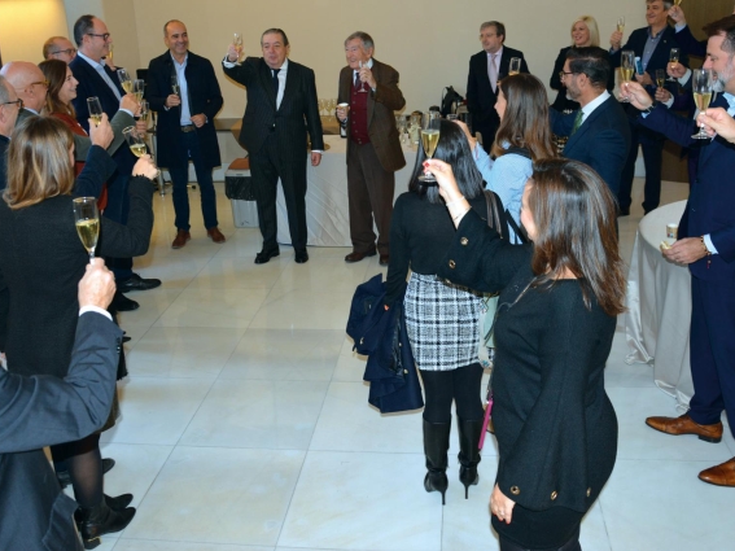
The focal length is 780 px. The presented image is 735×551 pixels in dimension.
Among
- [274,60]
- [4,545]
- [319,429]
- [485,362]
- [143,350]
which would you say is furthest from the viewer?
[274,60]

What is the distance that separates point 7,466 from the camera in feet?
5.85

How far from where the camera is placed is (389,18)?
28.3ft

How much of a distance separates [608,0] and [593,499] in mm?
7364

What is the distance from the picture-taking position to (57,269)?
2679 mm

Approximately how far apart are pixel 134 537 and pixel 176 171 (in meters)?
4.15

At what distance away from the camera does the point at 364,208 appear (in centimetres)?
644

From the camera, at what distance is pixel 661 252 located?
3518 mm

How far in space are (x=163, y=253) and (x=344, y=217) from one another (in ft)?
5.18

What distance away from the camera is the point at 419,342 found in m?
3.03

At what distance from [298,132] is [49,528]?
15.4 ft

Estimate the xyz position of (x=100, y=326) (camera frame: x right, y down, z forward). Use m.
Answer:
(-0.63, 0.12, 1.87)

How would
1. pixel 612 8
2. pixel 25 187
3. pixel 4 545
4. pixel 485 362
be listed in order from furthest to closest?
pixel 612 8 → pixel 485 362 → pixel 25 187 → pixel 4 545

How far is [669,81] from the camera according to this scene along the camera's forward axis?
20.8 feet

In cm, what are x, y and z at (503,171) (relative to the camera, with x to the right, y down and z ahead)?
(59, -45, 337)

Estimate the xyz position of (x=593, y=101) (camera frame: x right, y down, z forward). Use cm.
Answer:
(104, -80, 360)

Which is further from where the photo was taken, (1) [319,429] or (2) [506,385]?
(1) [319,429]

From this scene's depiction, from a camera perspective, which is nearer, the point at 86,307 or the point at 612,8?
the point at 86,307

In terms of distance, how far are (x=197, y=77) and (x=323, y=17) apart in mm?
2591

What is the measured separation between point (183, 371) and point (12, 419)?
9.92 ft

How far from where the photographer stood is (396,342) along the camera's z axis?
3.13m

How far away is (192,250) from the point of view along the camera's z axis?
22.4 feet

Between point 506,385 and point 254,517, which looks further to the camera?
point 254,517
